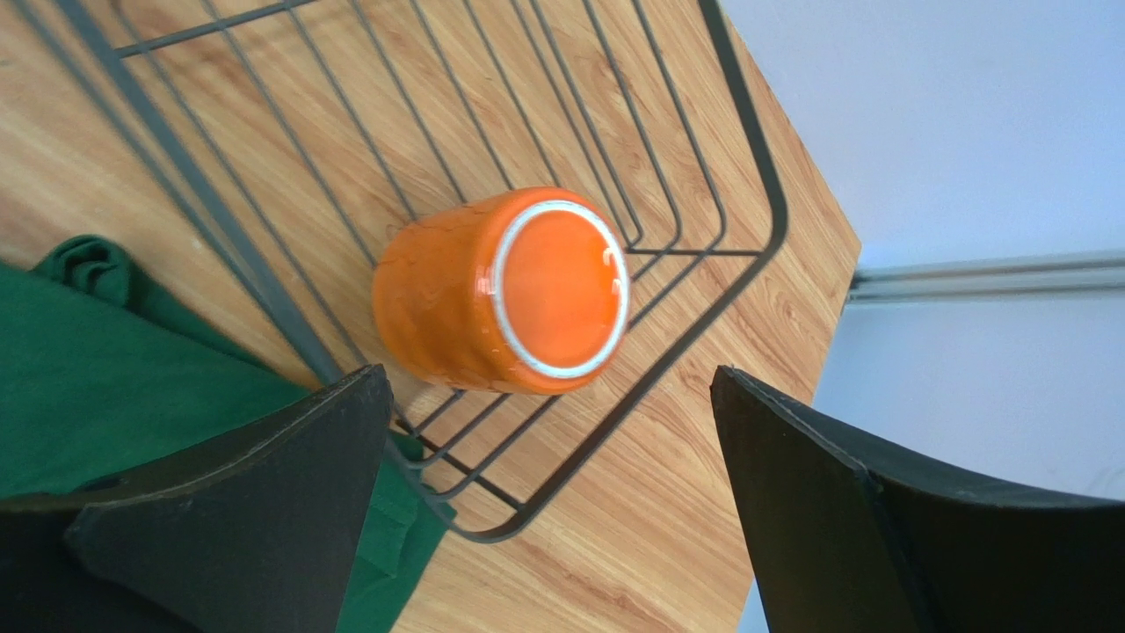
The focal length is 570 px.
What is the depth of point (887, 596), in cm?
7.3
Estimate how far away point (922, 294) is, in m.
0.611
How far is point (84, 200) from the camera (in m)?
0.217
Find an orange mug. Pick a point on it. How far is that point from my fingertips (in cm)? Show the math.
Where the fingertips would meet: pixel (553, 380), depth ≈ 14.9 cm
Orange mug: pixel (502, 275), depth ≈ 20.4 cm
Forward = object depth - fingertip depth = 20.4 - 14.9 = 5.5 cm
Right of the fingertips ≈ -1.8 cm
Down from the fingertips ≈ -3.1 cm
Straight-line distance = √(forward² + right² + down²) = √(5.5² + (-1.8)² + (-3.1)²) = 6.6 cm
